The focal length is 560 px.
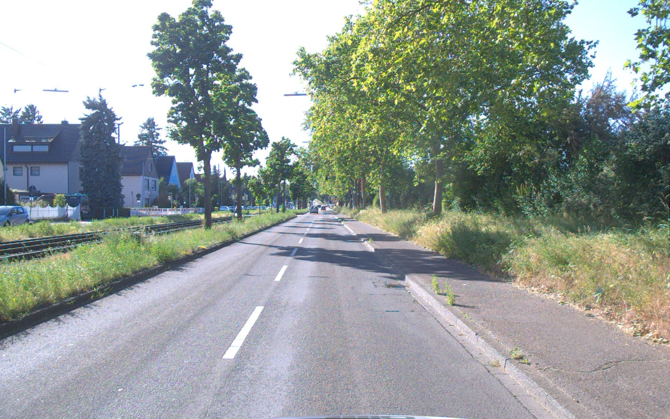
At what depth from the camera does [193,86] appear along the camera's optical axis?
25003mm

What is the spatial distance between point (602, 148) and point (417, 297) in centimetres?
1522

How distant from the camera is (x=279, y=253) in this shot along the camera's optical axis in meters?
17.9

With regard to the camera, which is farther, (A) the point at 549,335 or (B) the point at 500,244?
(B) the point at 500,244

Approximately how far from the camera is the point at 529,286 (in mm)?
9663

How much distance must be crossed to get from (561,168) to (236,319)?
20.2 meters

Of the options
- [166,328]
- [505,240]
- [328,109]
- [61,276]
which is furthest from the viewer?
[328,109]

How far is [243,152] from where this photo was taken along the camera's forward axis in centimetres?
3443

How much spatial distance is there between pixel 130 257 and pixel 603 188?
16790mm

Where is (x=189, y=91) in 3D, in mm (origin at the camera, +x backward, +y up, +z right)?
(-24104, 4667, -6459)

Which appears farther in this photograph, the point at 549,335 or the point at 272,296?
the point at 272,296

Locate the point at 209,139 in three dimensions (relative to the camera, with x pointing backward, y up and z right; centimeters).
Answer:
(-2530, 283, -589)

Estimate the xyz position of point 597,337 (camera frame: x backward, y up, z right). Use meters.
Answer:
(-6.10, -1.35, 2.78)

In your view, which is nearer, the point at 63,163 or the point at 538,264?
the point at 538,264

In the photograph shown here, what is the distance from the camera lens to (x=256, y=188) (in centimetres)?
4556

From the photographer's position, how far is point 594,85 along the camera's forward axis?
24544 mm

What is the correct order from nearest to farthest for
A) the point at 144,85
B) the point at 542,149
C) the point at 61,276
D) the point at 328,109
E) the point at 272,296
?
the point at 61,276, the point at 272,296, the point at 144,85, the point at 328,109, the point at 542,149

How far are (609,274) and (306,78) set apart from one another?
17.5m

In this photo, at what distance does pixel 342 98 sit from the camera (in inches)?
956

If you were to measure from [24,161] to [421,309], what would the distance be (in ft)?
230

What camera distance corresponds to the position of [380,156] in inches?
1624

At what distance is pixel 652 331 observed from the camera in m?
6.26

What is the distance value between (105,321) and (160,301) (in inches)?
58.6
